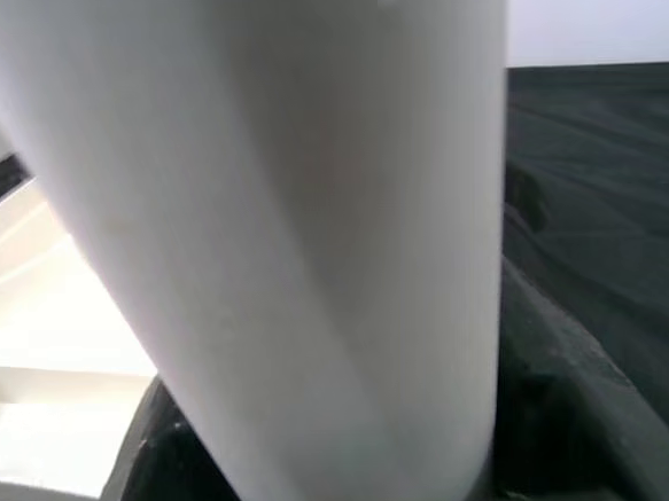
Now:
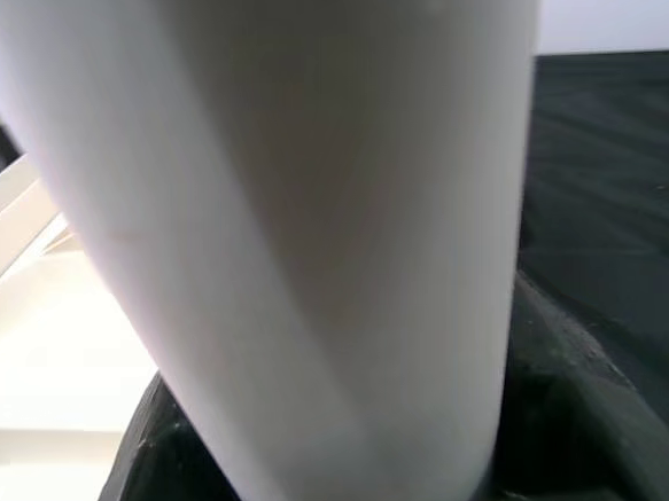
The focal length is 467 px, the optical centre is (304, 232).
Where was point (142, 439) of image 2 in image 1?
on the gripper
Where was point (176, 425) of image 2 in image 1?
on the gripper
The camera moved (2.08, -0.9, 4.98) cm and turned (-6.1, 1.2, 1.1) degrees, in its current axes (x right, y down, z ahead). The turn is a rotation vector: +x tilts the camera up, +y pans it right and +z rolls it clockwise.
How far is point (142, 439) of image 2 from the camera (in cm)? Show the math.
In image 1: it moves with the camera, so can't triangulate
Depth by eye ≈ 6.2 cm
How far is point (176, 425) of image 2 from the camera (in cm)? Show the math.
In image 1: it moves with the camera, so can't triangulate
Depth by eye ≈ 6.2 cm
